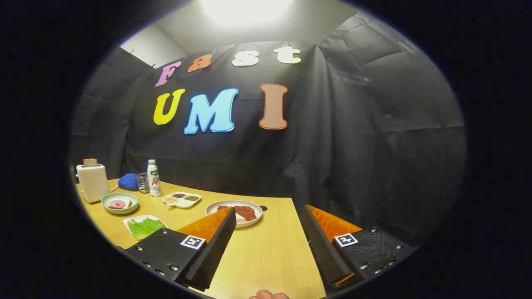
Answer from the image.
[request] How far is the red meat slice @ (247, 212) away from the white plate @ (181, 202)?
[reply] roughly 29.5 cm
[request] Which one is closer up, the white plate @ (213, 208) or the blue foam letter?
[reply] the white plate
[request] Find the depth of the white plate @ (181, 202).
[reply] roughly 45.4 cm
